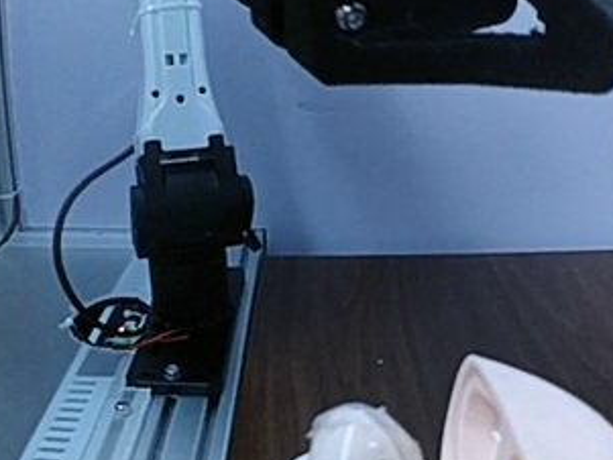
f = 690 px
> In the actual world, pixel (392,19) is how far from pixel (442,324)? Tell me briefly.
Approximately 43.8 centimetres.
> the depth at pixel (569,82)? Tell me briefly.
Approximately 11.4 centimetres.
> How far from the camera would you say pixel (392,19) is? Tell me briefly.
Somewhere near 15.0 centimetres.
